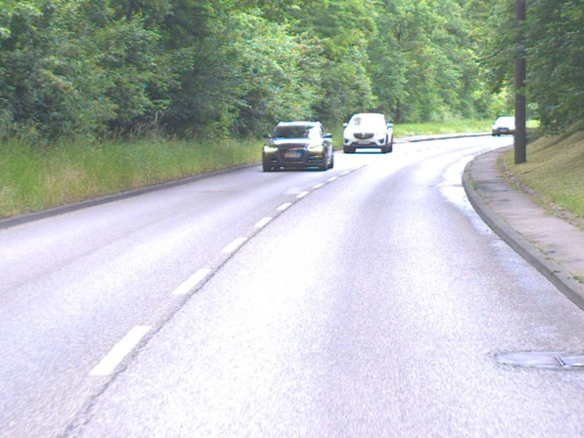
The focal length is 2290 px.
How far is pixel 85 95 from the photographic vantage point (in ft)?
150

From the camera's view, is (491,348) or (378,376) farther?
(491,348)

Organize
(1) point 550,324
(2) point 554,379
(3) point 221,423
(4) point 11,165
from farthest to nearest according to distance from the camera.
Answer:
(4) point 11,165 → (1) point 550,324 → (2) point 554,379 → (3) point 221,423

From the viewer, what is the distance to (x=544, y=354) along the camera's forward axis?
1497 cm

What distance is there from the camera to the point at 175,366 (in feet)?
46.4

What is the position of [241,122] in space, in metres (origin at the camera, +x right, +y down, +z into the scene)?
(-1.63, -3.09, 73.58)

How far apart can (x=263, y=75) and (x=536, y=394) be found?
59.9 metres

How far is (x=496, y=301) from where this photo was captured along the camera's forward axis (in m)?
19.3

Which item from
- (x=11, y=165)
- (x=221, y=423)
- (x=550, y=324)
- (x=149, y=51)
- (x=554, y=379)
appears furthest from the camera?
(x=149, y=51)

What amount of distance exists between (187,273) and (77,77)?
20051 millimetres

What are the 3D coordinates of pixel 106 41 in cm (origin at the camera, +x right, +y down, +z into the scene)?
(-392, -371, 4821)

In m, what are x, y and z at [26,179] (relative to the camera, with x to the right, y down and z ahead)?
(-3.89, -0.57, 33.59)

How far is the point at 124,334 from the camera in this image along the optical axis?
1601 centimetres

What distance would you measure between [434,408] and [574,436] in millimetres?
1185

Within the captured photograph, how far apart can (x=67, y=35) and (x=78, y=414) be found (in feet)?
102

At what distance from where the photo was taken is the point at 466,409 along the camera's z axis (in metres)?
12.1

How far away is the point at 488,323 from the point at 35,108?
25509 mm

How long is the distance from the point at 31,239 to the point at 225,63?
3962 cm

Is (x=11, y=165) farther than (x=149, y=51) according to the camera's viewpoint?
No

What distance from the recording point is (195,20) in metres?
68.7

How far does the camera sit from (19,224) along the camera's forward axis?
30.2m

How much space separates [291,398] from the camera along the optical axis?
12.5m
